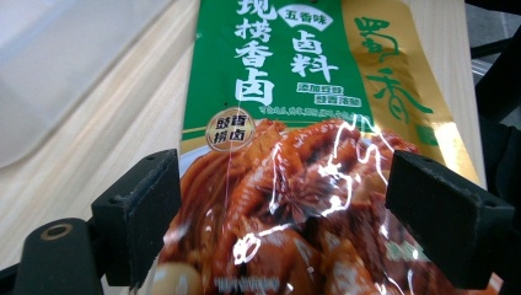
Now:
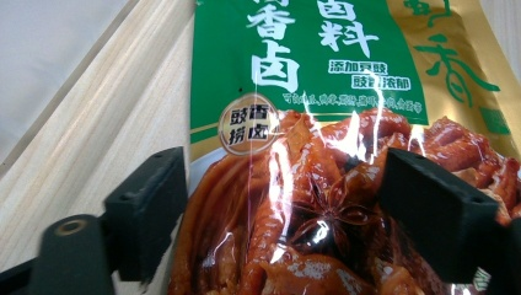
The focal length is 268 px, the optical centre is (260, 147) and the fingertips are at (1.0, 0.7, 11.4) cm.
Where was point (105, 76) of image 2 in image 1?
[118, 86]
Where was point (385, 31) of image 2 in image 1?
[344, 63]
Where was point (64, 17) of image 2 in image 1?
[89, 38]
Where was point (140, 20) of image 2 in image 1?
[150, 44]
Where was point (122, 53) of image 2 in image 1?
[133, 68]
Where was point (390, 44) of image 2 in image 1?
[347, 73]
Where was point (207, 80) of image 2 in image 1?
[201, 93]
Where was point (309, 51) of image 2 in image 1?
[282, 75]
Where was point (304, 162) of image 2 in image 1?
[273, 158]
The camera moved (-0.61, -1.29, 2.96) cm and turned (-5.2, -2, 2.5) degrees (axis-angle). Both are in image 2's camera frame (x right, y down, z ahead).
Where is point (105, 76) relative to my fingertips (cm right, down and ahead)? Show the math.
Same point in image 1: (118, 86)
Lens distortion: small
Corrected for the turn = (118, 86) rotated by (5.2, 2, -2.5) degrees = (124, 67)
Shift in x = 124 - 105 = 19 px
Pixels from centre = 124 - 260 = -136 px
Depth = (focal length * move right - pixels from centre * move ahead) / shift = (268 * (-0.61) - (-136) * 2.96) / 19 = (-163.48 - (-402.56)) / 19 = 239.08 / 19 = 12.6 cm
Right of the camera = (x - centre x) * depth / focal length = (105 - 260) * 12.6 / 268 = -7.3 cm
Down from the camera = (y - centre y) * depth / focal length = (76 - 147) * 12.6 / 268 = -3.3 cm
From the fingertips = (right, down, depth) - fingertips = (-7.3, -3.3, 12.6) - (1.0, 0.7, 11.4) = (-8.3, -4.0, 1.2) cm
Between the fingers? no
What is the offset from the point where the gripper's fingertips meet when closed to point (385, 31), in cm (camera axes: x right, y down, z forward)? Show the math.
Same point in image 1: (344, 63)
Lens distortion: small
Corrected for the turn = (344, 63) rotated by (5.2, 2, -2.5) degrees = (353, 30)
Shift in x = 353 - 385 = -32 px
Pixels from centre = 353 - 260 = 93 px
Depth = (focal length * move right - pixels from centre * move ahead) / shift = (268 * (-0.61) - 93 * 2.96) / (-32) = (-163.48 - 275.28) / (-32) = -438.76 / (-32) = 13.7 cm
Right of the camera = (x - centre x) * depth / focal length = (385 - 260) * 13.7 / 268 = 6.4 cm
Down from the camera = (y - centre y) * depth / focal length = (31 - 147) * 13.7 / 268 = -5.9 cm
From the fingertips = (right, down, depth) - fingertips = (6.4, -5.9, 13.7) - (1.0, 0.7, 11.4) = (5.4, -6.6, 2.3) cm
Between the fingers? no
